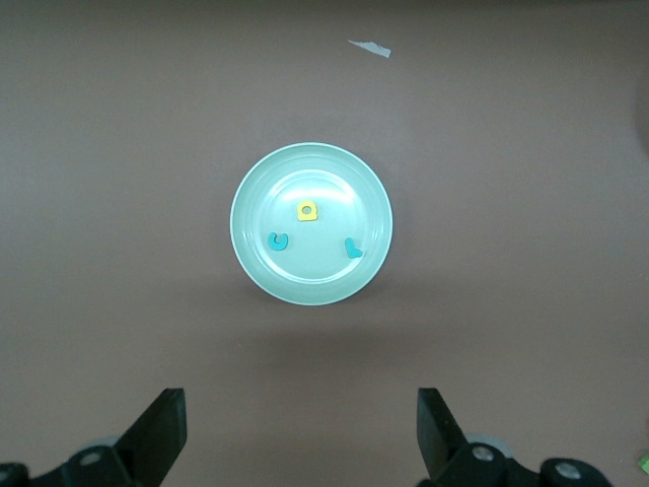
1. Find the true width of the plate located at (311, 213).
About 19.8 cm, judging by the image.
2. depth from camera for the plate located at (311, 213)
Its depth is about 49.2 cm.
